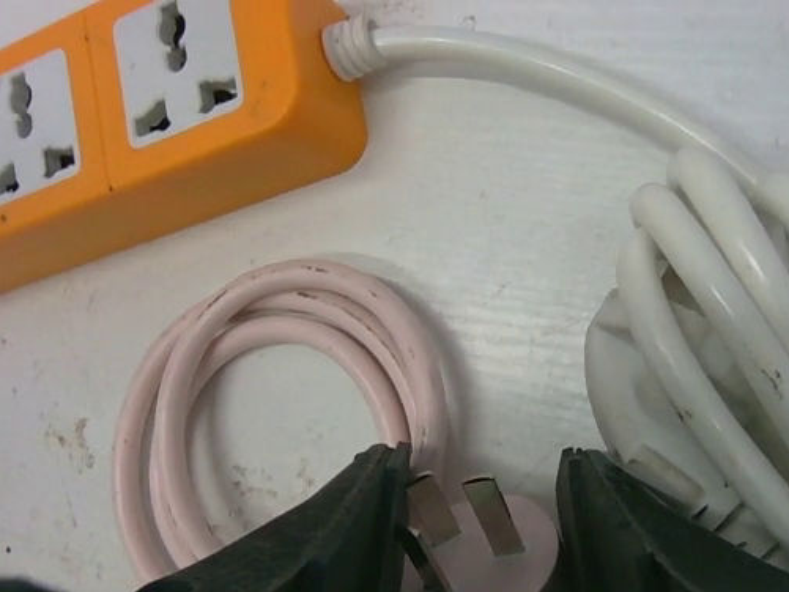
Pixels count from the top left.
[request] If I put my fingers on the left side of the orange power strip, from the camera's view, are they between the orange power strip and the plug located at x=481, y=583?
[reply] no
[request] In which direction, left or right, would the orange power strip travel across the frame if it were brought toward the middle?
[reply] right
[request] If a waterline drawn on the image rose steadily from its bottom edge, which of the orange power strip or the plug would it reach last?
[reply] the orange power strip
